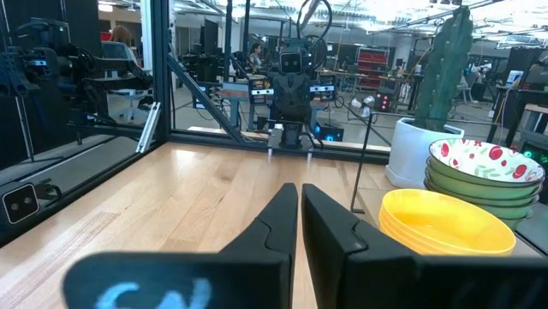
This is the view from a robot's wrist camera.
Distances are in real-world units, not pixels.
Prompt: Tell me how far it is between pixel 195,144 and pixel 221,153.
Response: It's about 0.08 m.

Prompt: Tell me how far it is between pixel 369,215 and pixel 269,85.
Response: It's about 0.33 m.

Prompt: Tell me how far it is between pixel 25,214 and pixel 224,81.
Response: It's about 1.17 m.

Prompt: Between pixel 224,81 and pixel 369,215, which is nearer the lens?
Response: Pretty sure it's pixel 369,215.

